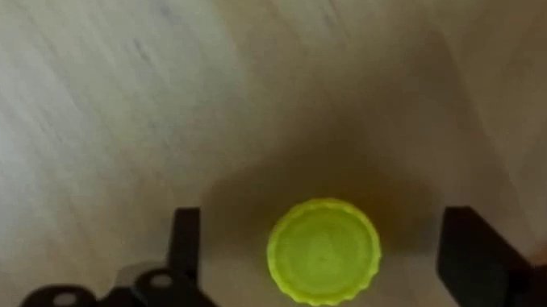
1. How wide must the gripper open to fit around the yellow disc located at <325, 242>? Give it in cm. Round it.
about 3 cm
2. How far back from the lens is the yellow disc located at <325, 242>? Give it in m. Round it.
about 0.16 m
